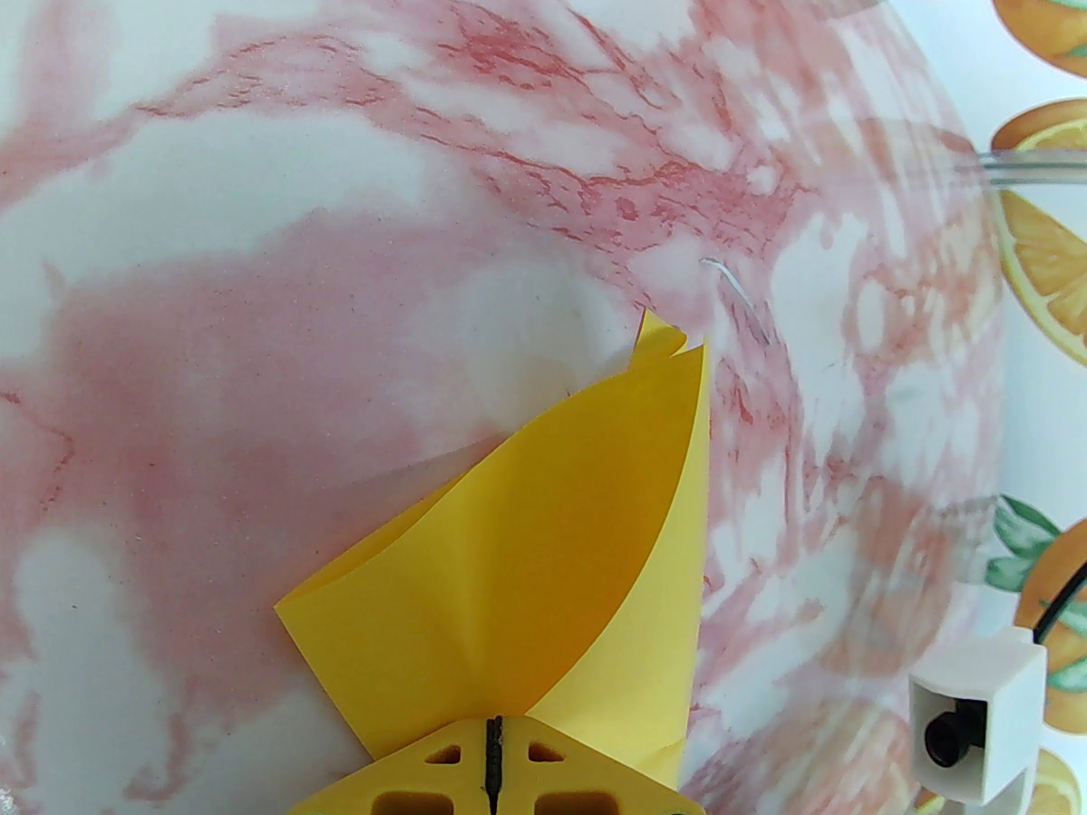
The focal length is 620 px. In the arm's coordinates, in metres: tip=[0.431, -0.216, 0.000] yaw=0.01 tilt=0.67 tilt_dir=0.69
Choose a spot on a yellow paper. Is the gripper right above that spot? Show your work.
Yellow paper: at (537, 587)
Going straight down, the gripper lands at: (456, 723)
Offset right in the image ≈ 0.008 m
Offset up in the image ≈ 0.025 m
Image right, in the arm's axes = (cos(yaw), sin(yaw)) = (cos(0.01), sin(0.01)) = (1.000, 0.010)
Image up, in the arm's axes = (-sin(yaw), cos(yaw)) = (-0.010, 1.000)
Move = offset right · image right + offset up · image up = 0.008 · (1.000, 0.010) + 0.025 · (-0.010, 1.000) = (0.008, 0.025) m
New position = tip + move = (0.431, -0.216) + (0.008, 0.025) = (0.439, -0.191) m
Length of the move = √(0.008² + 0.025²) = 0.026 m
Lined up (within 0.02 m)? 0.026 ≥ 0.02, so no
